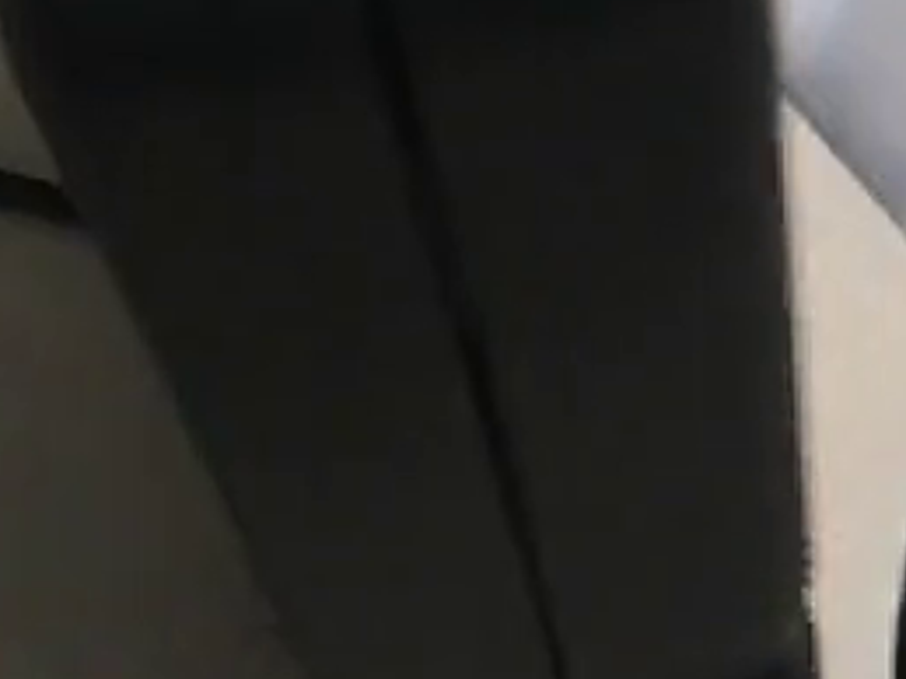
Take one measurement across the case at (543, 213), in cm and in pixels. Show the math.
Real span ≈ 5.4 cm
Edges: (99, 248), (786, 195)
Span in the image = √((786 - 99)² + (248 - 195)²) = 689 px
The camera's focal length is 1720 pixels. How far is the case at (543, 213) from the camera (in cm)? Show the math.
Distance from the camera = focal length · real span / span in the image = 1720 · 5.4 / 689 = 13.5 cm
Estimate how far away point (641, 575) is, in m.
0.171
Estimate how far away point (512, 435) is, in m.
0.154
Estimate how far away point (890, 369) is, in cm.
50.1
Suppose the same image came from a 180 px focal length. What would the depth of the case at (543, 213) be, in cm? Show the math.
Distance from the camera = focal length · real span / span in the image = 180 · 5.4 / 689 = 1.4 cm
